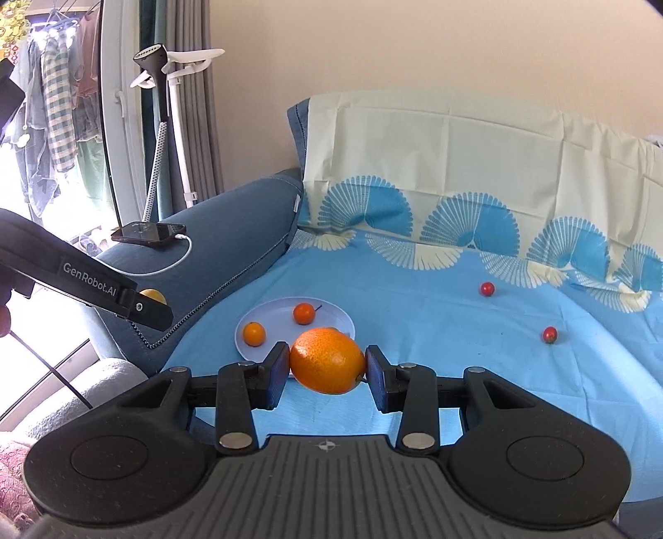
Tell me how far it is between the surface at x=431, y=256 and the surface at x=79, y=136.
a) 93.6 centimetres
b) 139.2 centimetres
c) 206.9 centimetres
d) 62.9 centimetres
c
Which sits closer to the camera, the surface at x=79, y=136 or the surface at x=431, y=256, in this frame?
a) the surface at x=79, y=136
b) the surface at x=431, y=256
b
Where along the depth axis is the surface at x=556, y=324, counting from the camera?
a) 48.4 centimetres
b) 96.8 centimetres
a
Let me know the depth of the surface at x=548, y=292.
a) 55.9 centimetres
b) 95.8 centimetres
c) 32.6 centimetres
a
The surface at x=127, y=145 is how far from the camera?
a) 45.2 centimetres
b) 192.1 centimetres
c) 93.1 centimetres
c
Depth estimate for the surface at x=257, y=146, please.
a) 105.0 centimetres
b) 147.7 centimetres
a
